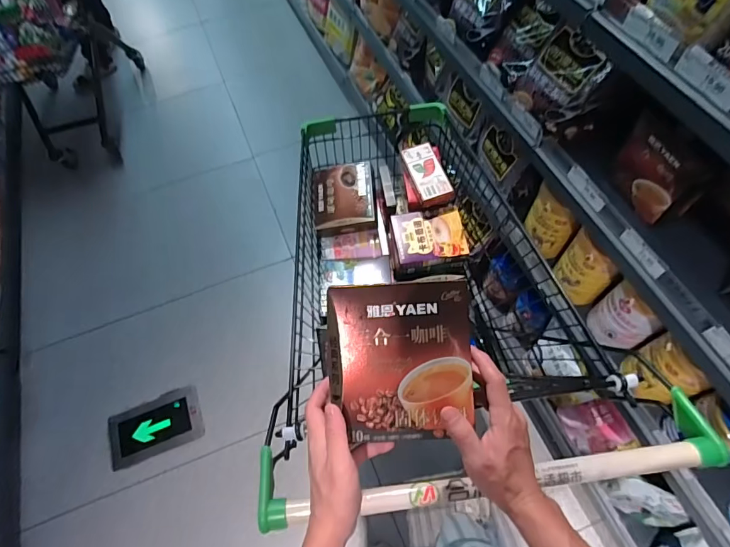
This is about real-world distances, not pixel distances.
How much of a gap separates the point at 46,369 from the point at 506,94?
181.6 cm

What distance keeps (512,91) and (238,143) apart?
1.475m

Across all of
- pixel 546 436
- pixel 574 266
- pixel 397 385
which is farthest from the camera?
pixel 546 436

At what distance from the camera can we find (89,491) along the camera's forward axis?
4.459 ft

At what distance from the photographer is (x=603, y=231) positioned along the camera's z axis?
0.886m

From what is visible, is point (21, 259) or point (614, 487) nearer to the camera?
point (614, 487)

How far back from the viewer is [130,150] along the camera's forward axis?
213.7 cm

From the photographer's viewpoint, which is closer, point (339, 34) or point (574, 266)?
point (574, 266)

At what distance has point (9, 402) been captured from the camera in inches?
57.23

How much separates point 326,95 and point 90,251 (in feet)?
4.545

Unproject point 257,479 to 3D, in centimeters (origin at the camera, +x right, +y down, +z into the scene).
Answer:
(-36.1, 68.3, 141.3)

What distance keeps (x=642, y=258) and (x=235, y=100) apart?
214.6 cm

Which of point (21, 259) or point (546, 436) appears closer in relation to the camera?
point (546, 436)

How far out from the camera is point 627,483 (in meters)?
1.086

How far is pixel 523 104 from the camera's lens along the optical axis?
1.012m

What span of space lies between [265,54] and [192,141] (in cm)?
80.9

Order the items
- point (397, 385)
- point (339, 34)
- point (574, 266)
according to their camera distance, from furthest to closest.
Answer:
1. point (339, 34)
2. point (574, 266)
3. point (397, 385)

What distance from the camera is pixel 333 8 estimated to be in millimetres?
2172

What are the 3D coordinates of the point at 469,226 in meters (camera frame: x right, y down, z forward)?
(0.352, -0.160, 1.484)

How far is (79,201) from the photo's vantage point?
1970mm

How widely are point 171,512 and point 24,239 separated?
1.376 metres

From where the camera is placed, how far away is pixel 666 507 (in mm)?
1026

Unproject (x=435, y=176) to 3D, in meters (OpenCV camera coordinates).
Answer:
(0.169, -0.234, 1.050)
